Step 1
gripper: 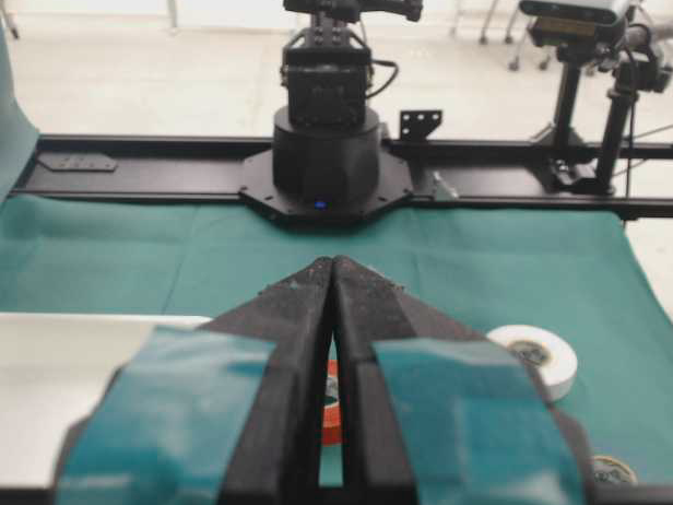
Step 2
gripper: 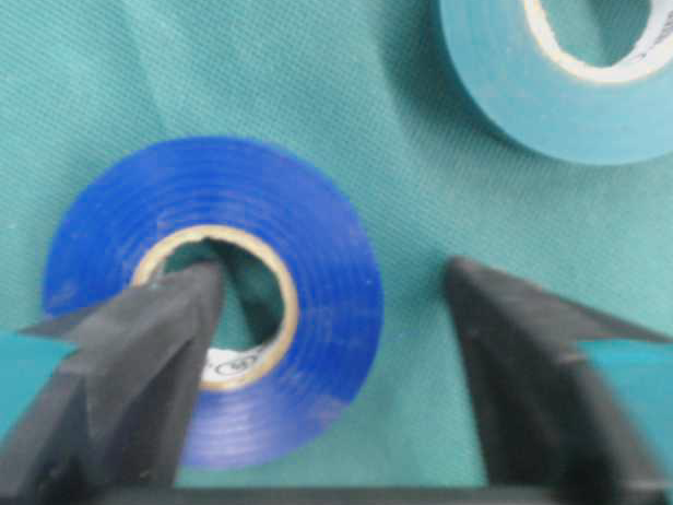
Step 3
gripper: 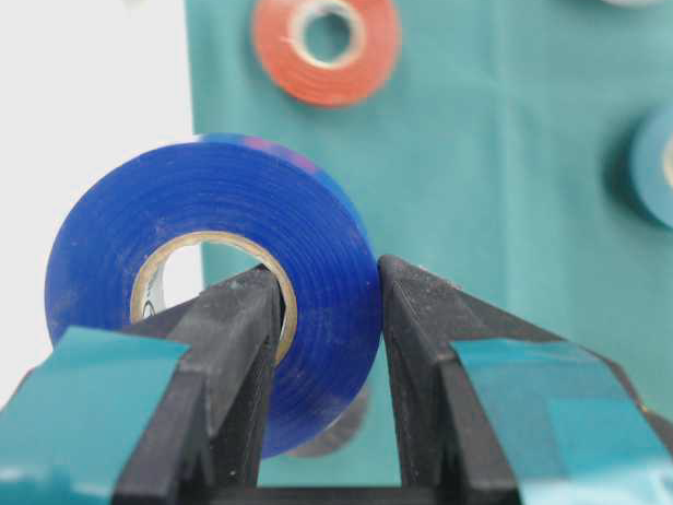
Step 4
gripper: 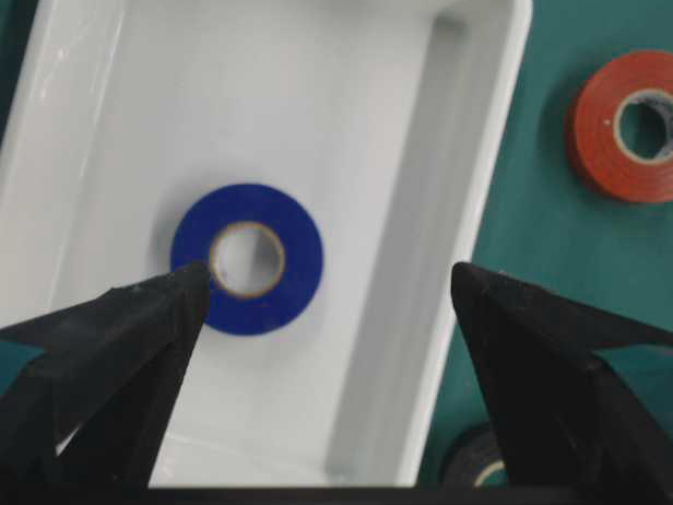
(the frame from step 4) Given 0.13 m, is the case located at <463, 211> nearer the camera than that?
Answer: No
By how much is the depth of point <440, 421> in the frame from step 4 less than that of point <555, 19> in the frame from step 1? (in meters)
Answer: 0.395 m
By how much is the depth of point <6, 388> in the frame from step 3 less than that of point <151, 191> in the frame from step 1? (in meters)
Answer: 0.455 m
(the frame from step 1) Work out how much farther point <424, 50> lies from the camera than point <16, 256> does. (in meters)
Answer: 3.229 m
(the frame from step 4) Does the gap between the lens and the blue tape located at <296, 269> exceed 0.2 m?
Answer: Yes
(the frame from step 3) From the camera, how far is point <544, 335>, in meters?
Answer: 0.111 m
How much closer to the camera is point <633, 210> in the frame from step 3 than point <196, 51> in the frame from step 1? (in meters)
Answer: 3.509 m
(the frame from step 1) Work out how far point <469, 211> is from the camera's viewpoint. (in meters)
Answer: 0.844 m
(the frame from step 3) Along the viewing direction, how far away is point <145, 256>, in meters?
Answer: 0.144 m
